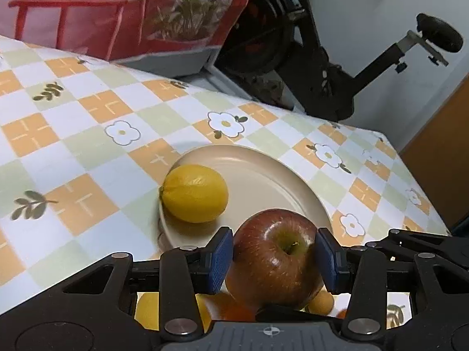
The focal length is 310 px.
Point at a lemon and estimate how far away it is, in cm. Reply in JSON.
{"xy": [194, 193], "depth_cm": 26.6}
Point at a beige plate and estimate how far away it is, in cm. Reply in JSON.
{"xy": [258, 181], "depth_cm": 38.0}
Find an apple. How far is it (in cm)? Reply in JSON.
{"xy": [272, 268], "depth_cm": 14.4}
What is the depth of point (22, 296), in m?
0.164
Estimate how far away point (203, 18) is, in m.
1.093
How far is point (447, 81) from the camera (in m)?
1.271
